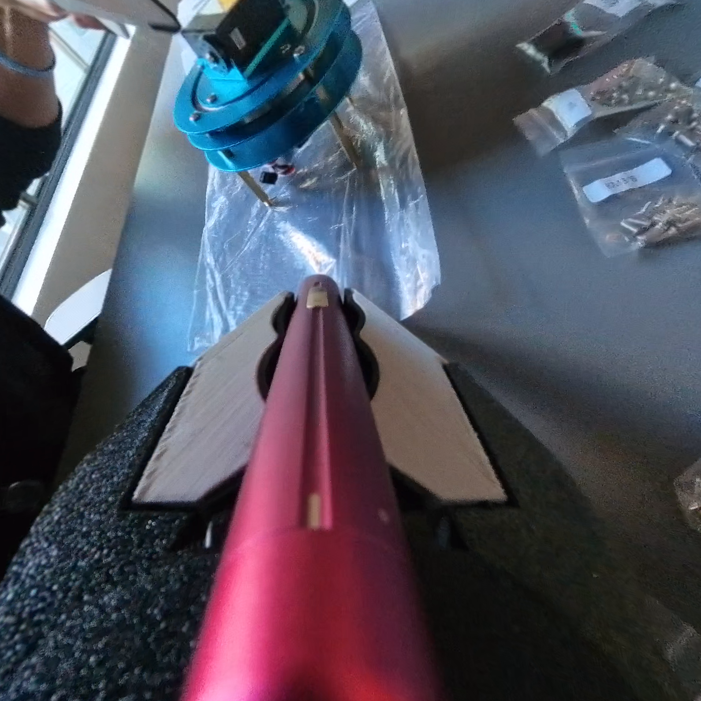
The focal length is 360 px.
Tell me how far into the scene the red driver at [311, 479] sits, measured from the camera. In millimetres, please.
approximately 50 mm
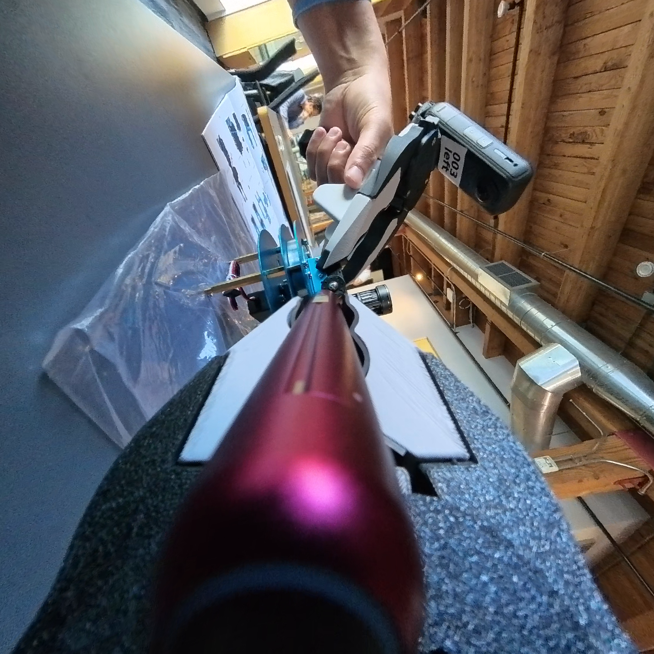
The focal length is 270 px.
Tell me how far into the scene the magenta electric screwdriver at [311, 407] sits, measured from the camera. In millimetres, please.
approximately 51 mm
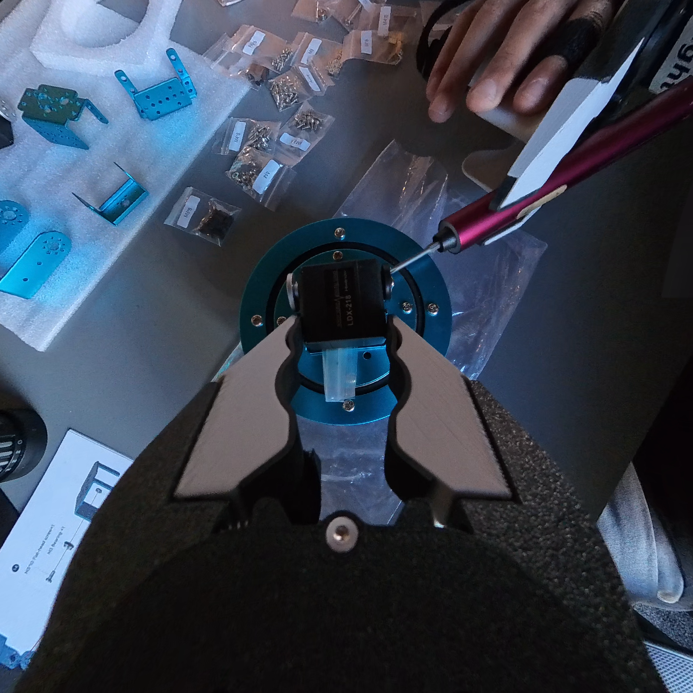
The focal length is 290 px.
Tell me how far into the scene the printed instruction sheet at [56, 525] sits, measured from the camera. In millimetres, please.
approximately 223 mm
